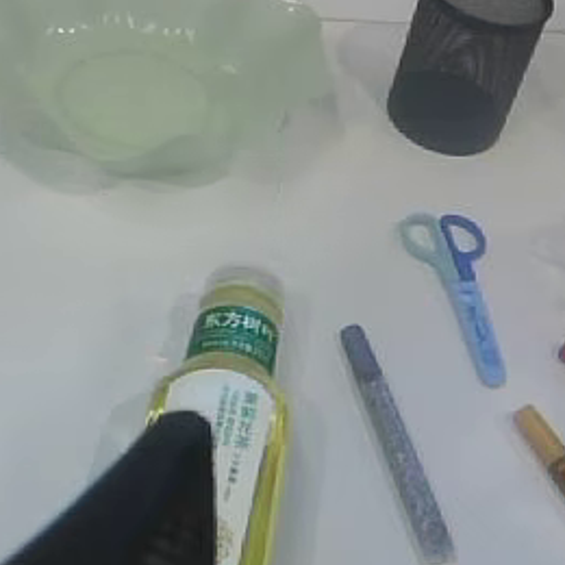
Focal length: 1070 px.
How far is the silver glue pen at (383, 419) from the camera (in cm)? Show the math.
Actual size ≈ 12.7 cm
Edge pixels: (346, 327), (441, 564)
Size in pixels = √((441 − 346)² + (564 − 327)²) = 255 px
Depth = focal length × actual size ÷ size in pixels = 1070 × 12.7 ÷ 255 = 53.3 cm
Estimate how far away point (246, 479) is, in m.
0.42
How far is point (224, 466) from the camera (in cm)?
41.7
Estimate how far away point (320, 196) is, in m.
0.63
